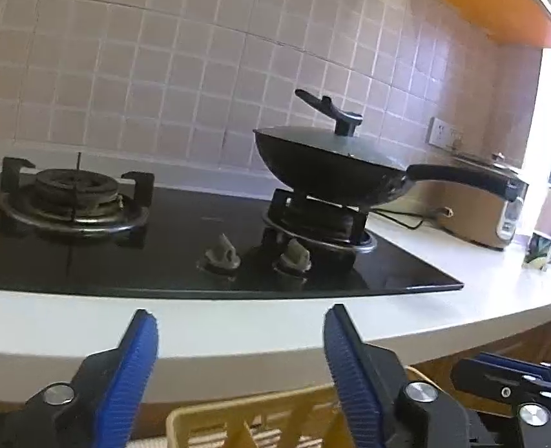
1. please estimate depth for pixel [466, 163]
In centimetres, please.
103.8 cm.
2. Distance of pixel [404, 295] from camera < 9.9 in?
Nope.
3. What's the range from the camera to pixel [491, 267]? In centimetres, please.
80.2 cm.
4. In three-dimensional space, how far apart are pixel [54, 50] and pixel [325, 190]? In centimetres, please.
57.9 cm.
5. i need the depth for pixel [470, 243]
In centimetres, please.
101.5 cm.
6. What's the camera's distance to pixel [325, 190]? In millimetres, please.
622 mm.
